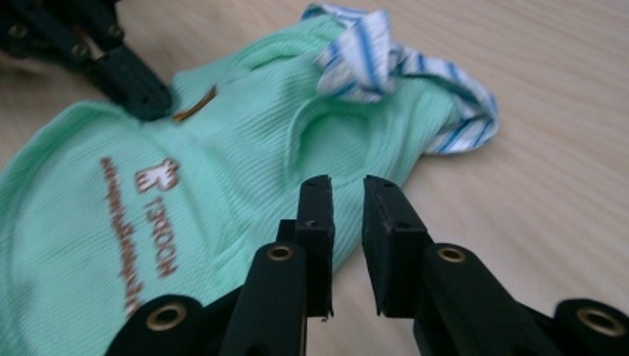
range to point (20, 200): 17.3 centimetres
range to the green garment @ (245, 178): 15.3 centimetres
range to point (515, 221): 14.6 centimetres
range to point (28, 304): 14.4 centimetres
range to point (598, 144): 16.3 centimetres
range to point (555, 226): 14.3 centimetres
